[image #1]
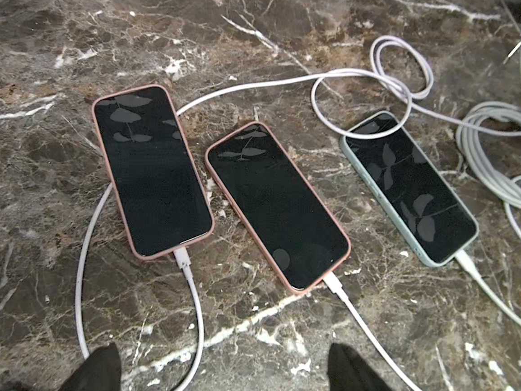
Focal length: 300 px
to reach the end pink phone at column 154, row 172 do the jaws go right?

no

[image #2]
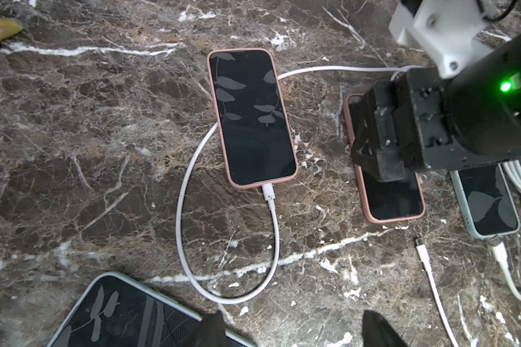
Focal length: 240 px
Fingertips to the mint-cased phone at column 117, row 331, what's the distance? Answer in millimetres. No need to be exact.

170 mm

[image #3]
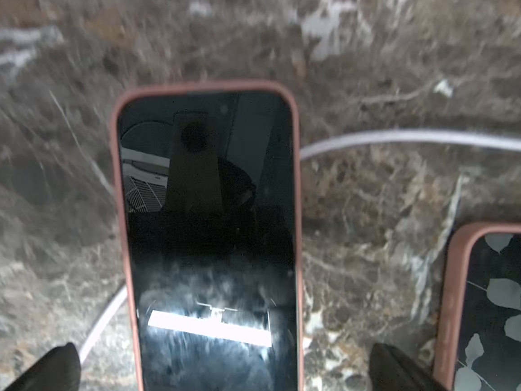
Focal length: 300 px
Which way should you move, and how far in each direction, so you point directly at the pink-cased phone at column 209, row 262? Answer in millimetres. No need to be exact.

6 mm to the left / 2 mm up

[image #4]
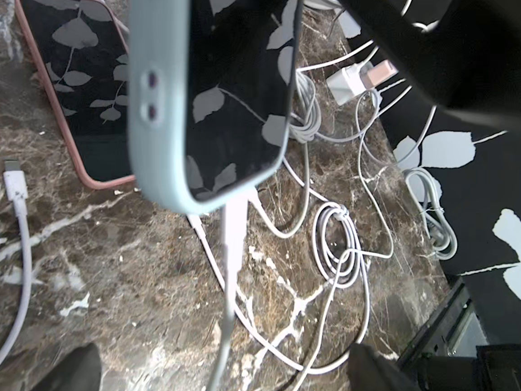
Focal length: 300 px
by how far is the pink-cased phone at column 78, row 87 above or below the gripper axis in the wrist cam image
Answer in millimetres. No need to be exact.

47 mm up

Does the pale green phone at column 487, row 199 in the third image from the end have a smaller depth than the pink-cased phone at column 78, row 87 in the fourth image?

no

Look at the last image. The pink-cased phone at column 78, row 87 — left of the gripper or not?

yes

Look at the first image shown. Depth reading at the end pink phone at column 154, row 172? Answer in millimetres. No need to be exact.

270 mm

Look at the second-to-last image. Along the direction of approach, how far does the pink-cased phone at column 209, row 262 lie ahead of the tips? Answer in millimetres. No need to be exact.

41 mm

